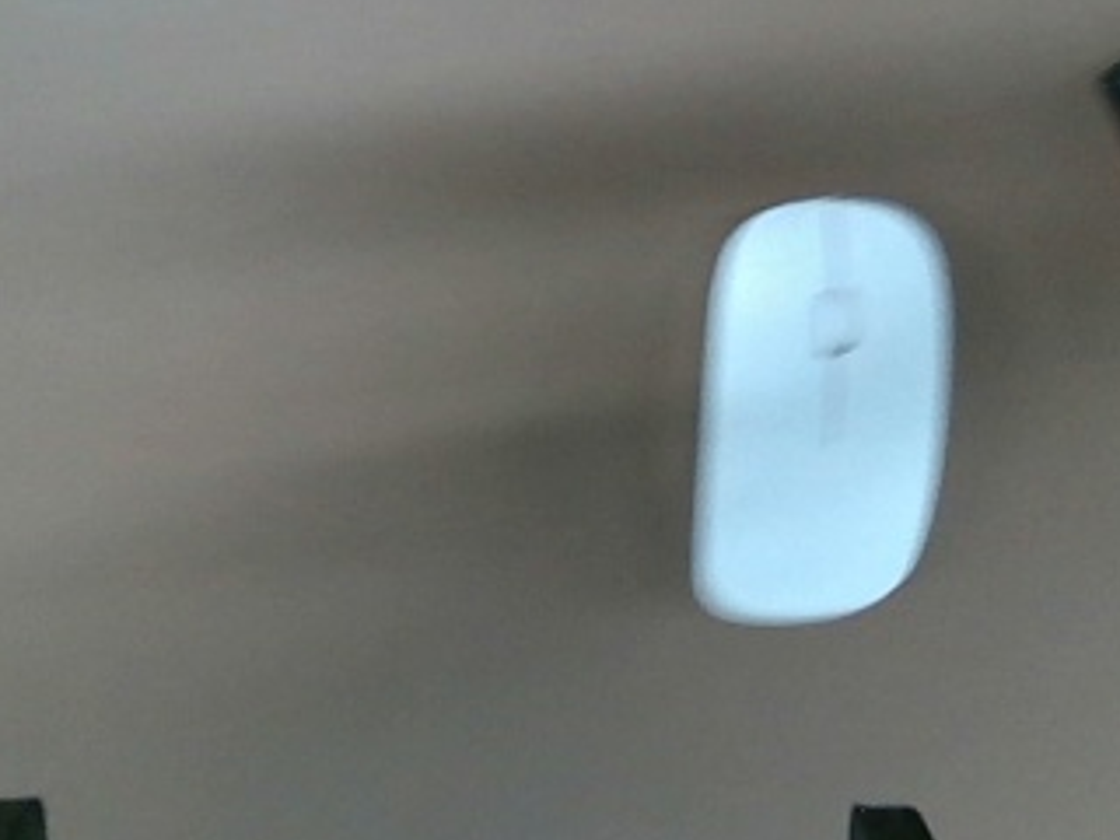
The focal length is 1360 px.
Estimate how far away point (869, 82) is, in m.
0.33
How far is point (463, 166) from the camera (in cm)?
32.7
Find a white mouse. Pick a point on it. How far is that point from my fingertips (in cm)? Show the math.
Where the fingertips would meet: pixel (450, 836), depth ~ 16.4 cm
White mouse: pixel (831, 292), depth ~ 33.0 cm
Forward = object depth - fingertip depth = 33.0 - 16.4 = 16.6 cm
Right of the fingertips ~ 8.2 cm
Down from the fingertips ~ -7.0 cm
Straight-line distance = sqrt(forward**2 + right**2 + down**2) = sqrt(16.6**2 + 8.2**2 + (-7.0)**2) = 19.8 cm
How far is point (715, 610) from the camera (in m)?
0.37
